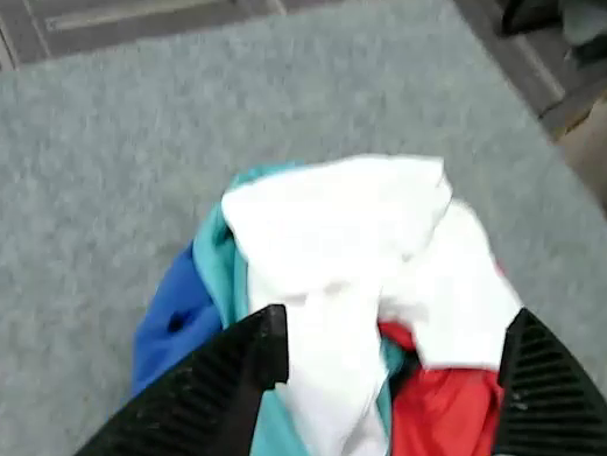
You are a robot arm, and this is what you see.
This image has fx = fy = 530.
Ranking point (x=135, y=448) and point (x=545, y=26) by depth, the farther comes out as point (x=545, y=26).
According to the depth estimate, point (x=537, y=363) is 105 millimeters from the camera.
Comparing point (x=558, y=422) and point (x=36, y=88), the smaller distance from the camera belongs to point (x=558, y=422).
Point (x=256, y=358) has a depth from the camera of 115 millimeters.
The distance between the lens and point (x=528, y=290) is 403 millimeters.
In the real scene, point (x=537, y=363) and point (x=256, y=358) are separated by 58 millimeters, point to point.
